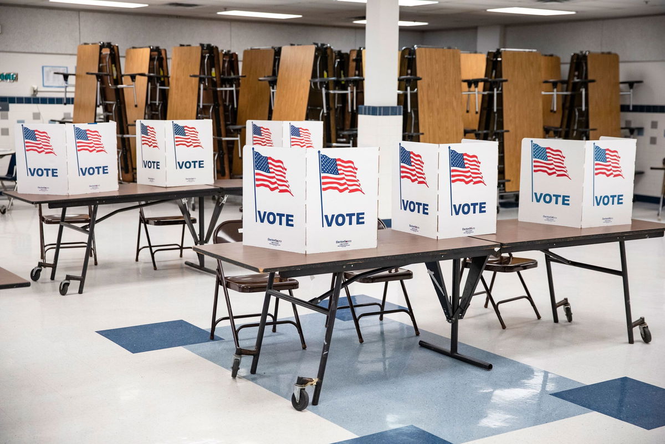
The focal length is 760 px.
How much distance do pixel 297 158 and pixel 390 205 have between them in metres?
5.03

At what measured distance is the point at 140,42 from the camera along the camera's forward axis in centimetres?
1273

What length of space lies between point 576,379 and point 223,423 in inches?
78.1

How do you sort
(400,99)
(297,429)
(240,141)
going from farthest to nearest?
(240,141), (400,99), (297,429)

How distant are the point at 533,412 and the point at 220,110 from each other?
787cm

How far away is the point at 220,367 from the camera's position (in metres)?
4.35

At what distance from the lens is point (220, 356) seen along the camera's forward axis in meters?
4.54

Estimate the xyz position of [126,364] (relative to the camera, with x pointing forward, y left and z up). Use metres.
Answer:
(4.36, 1.18, -0.81)

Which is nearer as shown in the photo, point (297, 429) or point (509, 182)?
point (297, 429)

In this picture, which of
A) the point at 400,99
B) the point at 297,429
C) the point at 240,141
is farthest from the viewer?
the point at 240,141

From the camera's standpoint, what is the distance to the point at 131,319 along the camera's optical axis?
17.3ft

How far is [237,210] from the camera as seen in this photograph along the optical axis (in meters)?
10.7

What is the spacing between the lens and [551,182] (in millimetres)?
4863

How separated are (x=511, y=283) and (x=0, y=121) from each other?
8.60 m

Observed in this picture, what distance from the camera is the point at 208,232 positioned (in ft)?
21.1

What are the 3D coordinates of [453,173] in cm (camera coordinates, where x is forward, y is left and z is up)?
(430, -68, 27)

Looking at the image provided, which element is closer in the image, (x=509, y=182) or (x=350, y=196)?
(x=350, y=196)

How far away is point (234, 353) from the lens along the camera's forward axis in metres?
4.55

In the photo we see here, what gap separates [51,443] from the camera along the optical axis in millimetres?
3324

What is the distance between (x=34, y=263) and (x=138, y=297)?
165 centimetres

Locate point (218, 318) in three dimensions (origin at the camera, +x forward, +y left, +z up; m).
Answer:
(5.26, 0.78, -0.67)

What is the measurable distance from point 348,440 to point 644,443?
1324mm

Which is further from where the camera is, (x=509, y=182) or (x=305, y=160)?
(x=509, y=182)
